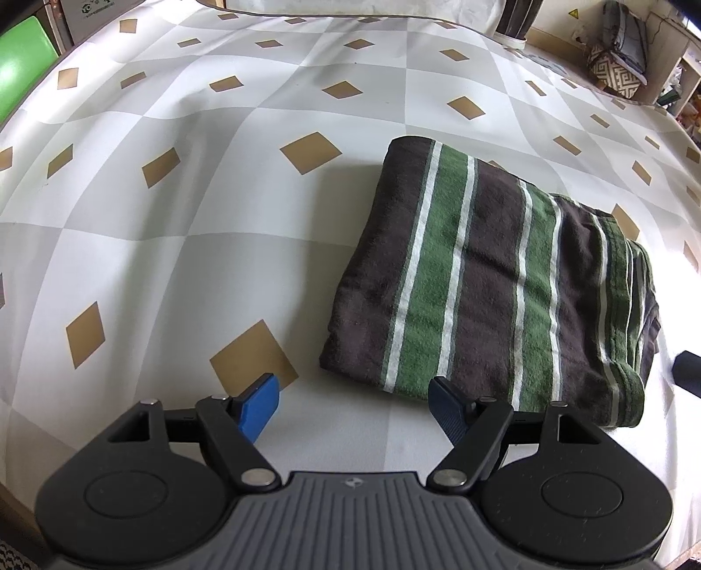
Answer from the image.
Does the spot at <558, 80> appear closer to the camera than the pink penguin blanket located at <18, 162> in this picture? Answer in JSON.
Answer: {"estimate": null}
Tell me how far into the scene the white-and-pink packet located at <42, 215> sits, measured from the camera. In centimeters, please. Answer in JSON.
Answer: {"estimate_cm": null}
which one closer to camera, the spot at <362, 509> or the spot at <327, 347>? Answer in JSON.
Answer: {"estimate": "spot at <362, 509>"}
